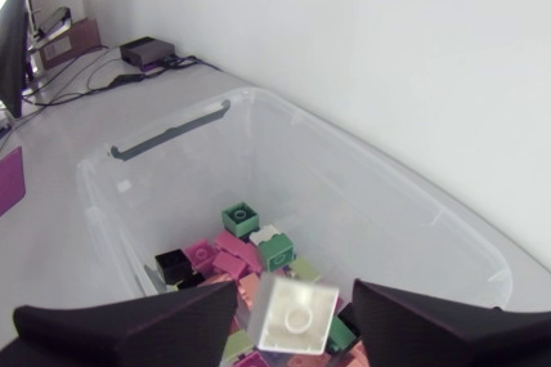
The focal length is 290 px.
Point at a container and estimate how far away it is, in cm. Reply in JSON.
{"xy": [242, 148], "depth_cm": 29.7}
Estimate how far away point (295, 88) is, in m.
0.586
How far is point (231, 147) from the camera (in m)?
0.289
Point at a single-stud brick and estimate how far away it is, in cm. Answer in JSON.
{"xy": [240, 218], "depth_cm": 32.7}
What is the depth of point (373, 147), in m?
0.526
